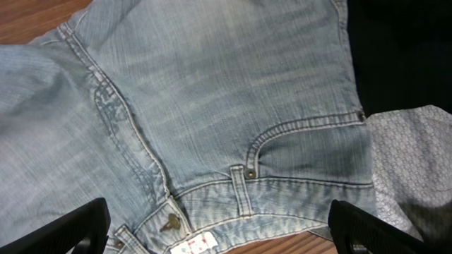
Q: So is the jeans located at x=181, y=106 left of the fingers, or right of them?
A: left
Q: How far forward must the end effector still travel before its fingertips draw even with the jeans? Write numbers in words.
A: seven inches
